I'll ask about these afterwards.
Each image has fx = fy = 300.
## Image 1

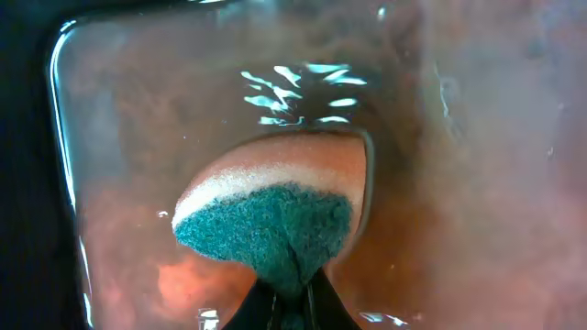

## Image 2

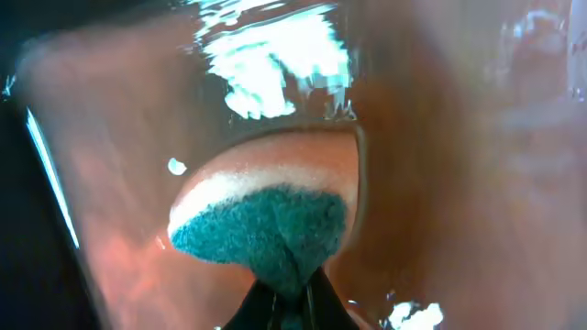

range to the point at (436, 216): 0.09 m
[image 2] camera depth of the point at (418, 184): 0.09 m
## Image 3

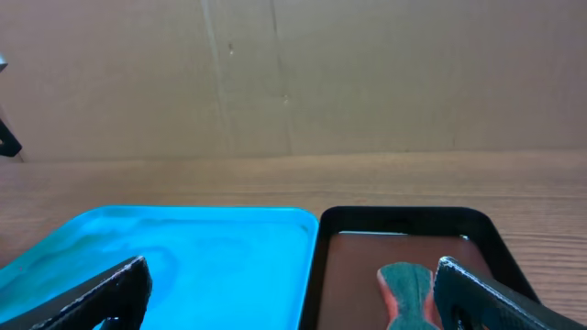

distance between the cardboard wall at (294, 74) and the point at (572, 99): 0.49 m
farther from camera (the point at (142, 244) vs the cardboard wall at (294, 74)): The cardboard wall at (294, 74)
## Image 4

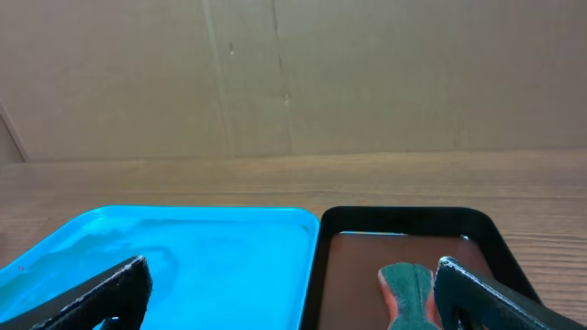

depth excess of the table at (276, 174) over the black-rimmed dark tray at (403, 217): 0.22 m
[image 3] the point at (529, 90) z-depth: 0.51 m
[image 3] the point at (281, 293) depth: 0.32 m
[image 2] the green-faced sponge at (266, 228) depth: 0.07 m
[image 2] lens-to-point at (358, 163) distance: 0.08 m
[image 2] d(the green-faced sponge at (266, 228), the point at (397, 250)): 0.04 m
